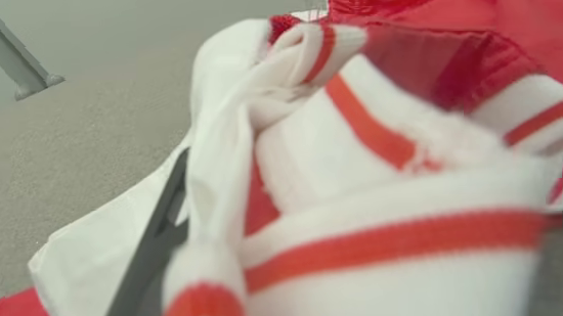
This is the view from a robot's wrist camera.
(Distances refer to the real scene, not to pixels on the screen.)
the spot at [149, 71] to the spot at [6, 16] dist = 56.5 cm
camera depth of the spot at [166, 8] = 72.9 cm
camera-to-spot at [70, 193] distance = 28.5 cm
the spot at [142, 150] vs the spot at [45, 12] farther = the spot at [45, 12]
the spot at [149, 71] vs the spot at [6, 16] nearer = the spot at [149, 71]
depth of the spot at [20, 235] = 27.8 cm
